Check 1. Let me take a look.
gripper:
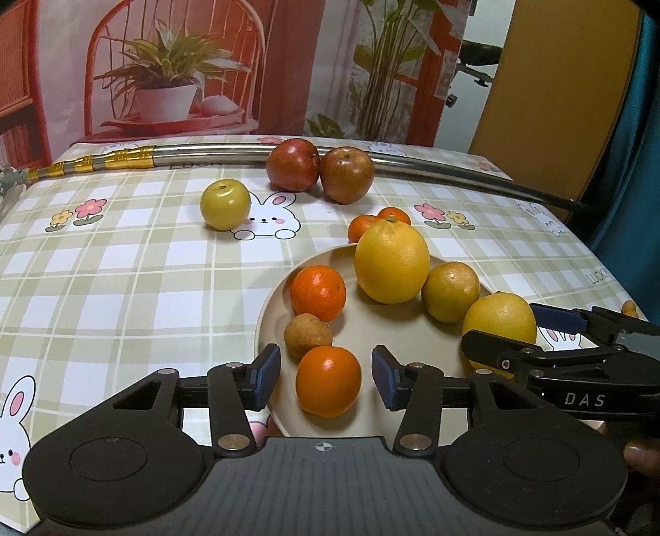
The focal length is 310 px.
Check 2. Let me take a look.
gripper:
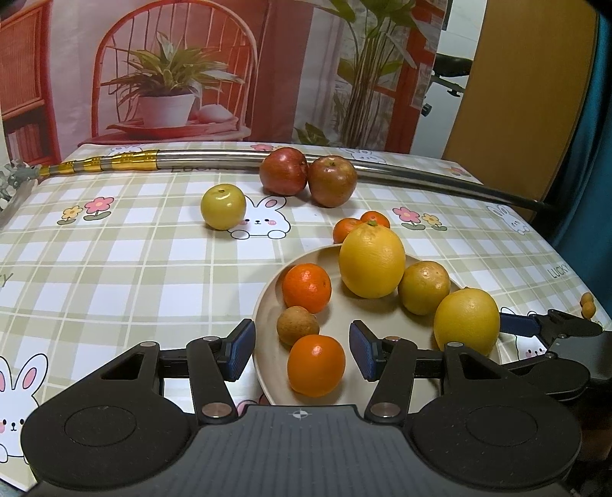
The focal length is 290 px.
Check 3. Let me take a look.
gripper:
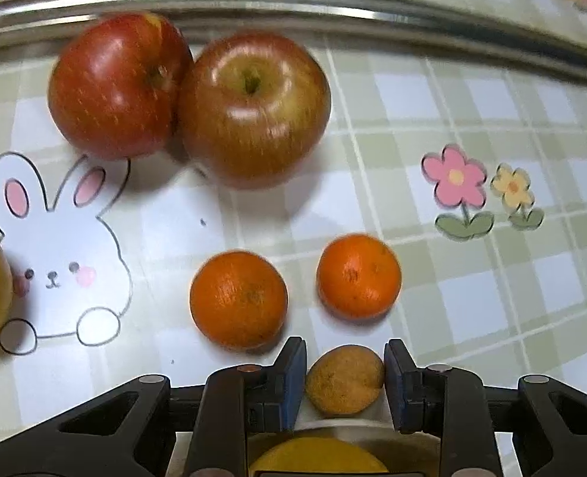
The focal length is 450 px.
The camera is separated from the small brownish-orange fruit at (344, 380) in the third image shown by 14.0 centimeters.
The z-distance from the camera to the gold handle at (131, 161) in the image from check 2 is 34.6 centimeters.
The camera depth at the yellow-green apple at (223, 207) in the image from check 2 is 25.7 centimeters.
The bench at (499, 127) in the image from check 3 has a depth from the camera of 24.4 centimeters.
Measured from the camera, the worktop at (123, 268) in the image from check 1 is 21.2 centimeters away.
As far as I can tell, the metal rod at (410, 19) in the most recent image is 22.4 centimeters from the camera.
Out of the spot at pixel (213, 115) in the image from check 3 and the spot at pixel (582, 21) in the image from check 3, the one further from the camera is the spot at pixel (582, 21) in the image from check 3.
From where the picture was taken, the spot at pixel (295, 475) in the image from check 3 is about 6.2 centimeters away.
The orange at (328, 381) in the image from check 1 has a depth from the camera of 13.1 centimeters.
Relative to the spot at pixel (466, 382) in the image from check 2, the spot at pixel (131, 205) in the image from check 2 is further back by 22.6 centimeters.
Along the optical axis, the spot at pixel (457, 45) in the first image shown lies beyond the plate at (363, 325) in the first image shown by 37.0 centimeters.
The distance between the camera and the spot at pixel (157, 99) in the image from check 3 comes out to 15.4 centimeters.
